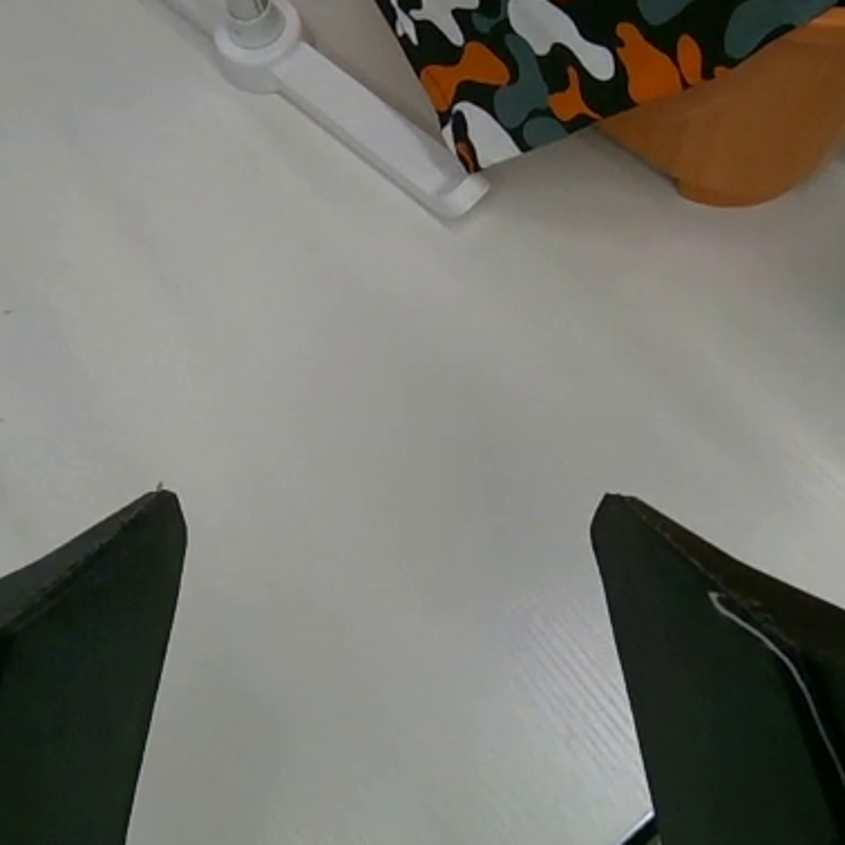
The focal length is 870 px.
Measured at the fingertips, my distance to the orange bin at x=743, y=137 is 357 mm.
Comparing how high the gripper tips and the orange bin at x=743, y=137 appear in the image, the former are lower.
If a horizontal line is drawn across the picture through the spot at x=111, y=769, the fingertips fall above it.
